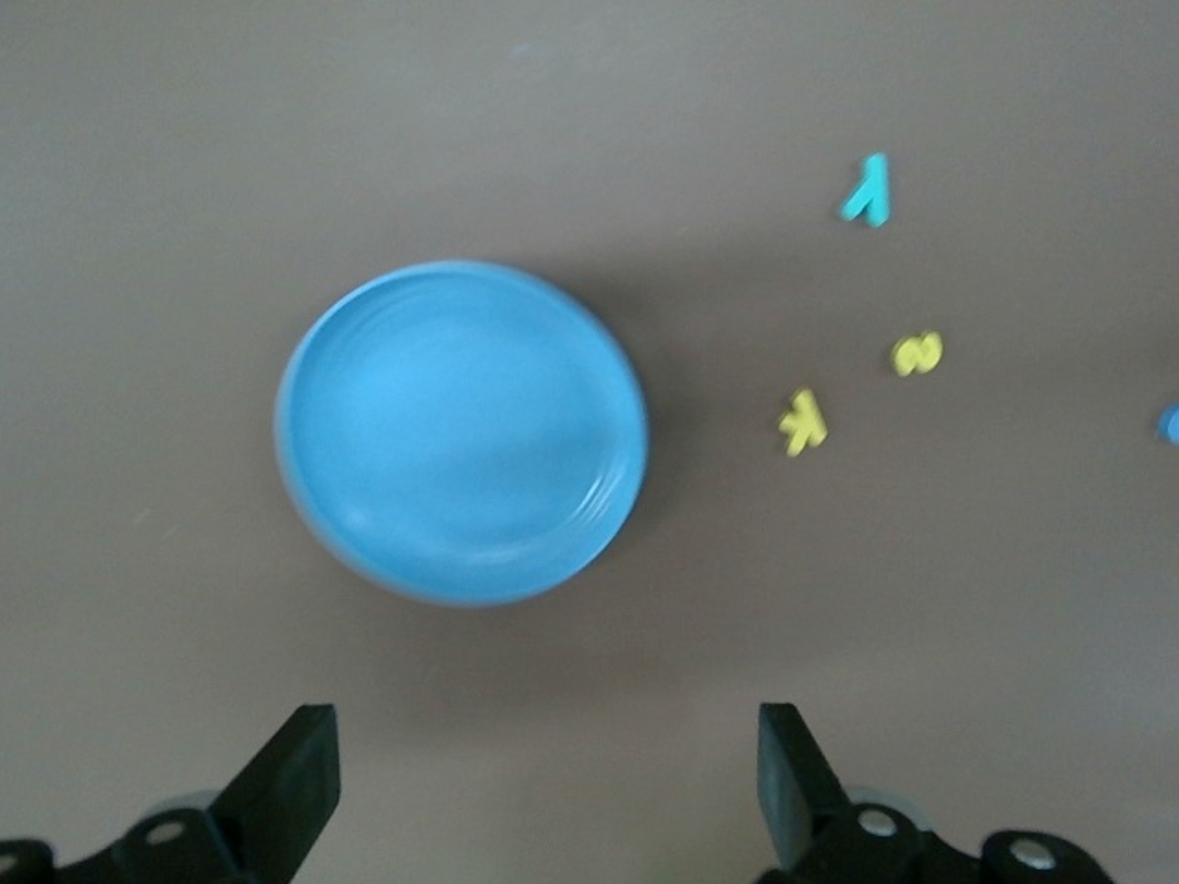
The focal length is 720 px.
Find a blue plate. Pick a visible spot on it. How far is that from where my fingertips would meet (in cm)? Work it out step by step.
Where the fingertips would meet: at (550, 719), depth ≈ 16.4 cm
Blue plate: at (461, 422), depth ≈ 40.3 cm
Ahead = object depth - fingertip depth = 40.3 - 16.4 = 23.9 cm
Right of the fingertips ≈ -6.5 cm
Down from the fingertips ≈ -7.8 cm
Total distance = √(ahead² + right² + down²) = √(23.9² + (-6.5)² + (-7.8)²) = 26.0 cm
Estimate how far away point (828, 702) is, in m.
0.491
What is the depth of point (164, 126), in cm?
34.8
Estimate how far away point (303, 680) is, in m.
0.472
